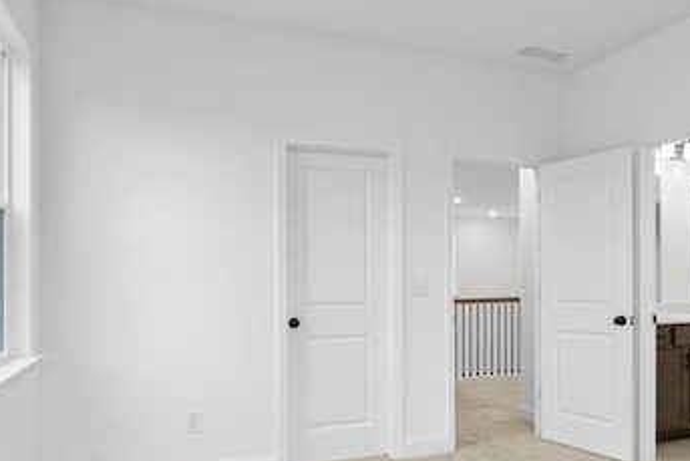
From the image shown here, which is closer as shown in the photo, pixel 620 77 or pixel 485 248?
pixel 620 77

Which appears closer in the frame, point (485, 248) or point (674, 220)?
point (674, 220)

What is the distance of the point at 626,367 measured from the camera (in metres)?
3.83

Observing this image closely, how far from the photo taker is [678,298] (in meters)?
5.10

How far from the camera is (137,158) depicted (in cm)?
371

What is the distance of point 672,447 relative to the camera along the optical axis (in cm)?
410

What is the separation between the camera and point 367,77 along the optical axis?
165 inches

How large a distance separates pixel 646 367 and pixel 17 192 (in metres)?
3.74

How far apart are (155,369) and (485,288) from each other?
9.49 meters

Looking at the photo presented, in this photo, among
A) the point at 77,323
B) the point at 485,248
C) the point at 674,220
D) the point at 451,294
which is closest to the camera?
the point at 77,323

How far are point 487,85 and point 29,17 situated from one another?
2.82 meters

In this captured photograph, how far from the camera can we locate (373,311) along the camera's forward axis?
165 inches

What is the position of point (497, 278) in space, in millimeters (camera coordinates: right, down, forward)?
(3117, 984, 12356)

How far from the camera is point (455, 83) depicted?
442cm

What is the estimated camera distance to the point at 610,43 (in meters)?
4.07

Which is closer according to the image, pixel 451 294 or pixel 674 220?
pixel 451 294

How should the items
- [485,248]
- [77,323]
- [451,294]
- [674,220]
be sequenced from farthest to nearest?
[485,248] → [674,220] → [451,294] → [77,323]

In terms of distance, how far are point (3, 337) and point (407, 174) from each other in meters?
2.47

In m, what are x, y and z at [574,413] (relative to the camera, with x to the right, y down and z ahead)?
(1.62, 1.29, 4.19)

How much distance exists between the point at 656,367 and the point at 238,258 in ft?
9.53

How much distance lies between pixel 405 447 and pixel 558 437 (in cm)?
116

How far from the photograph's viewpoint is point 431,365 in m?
4.21

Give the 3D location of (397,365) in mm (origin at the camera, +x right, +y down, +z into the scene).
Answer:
(358, 899, 4088)
